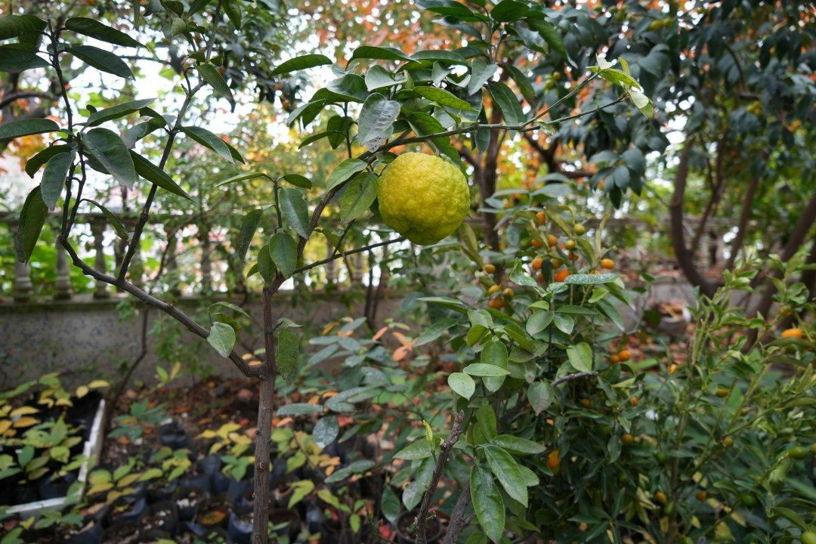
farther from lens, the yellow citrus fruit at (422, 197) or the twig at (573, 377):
The twig.
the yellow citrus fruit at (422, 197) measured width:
9.3 centimeters.
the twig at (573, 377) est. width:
0.7 centimeters.
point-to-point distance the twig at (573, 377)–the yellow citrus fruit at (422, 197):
33.6 centimeters.
